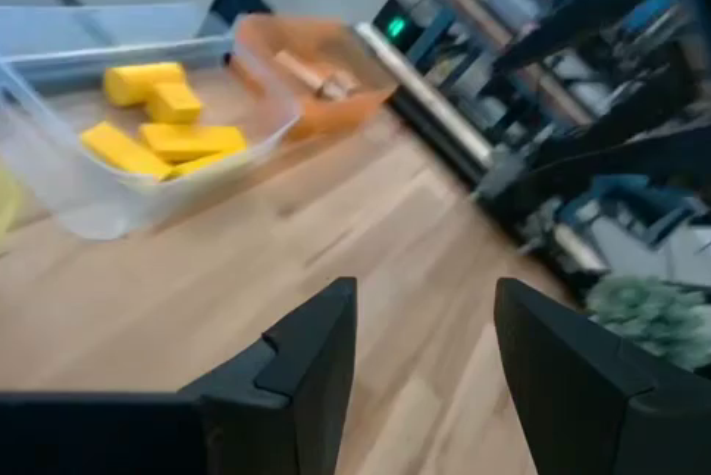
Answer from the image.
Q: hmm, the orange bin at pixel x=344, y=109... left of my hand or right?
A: left
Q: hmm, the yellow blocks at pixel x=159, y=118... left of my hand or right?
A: left
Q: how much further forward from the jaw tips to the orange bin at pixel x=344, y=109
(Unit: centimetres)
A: 44.3 cm
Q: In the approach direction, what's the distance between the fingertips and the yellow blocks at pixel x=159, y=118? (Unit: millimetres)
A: 304 mm
